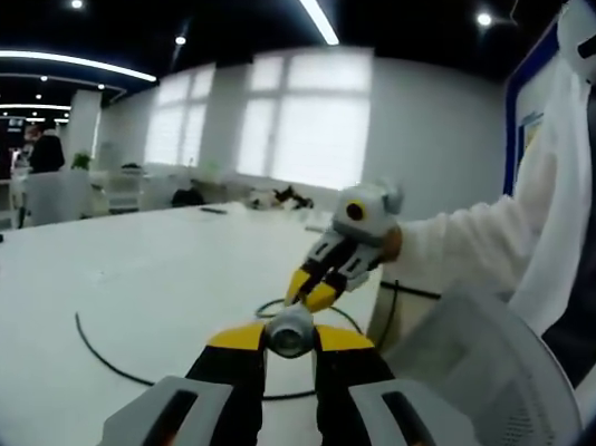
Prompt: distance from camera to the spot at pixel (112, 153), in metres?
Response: 3.772 metres

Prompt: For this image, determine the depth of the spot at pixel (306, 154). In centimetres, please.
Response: 243.9 centimetres

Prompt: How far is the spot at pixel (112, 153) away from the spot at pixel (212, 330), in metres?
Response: 5.388 metres

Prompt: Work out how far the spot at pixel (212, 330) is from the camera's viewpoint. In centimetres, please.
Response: 38.6 centimetres

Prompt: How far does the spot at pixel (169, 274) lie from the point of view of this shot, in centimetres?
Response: 54.7 centimetres

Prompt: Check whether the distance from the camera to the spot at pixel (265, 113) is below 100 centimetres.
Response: no

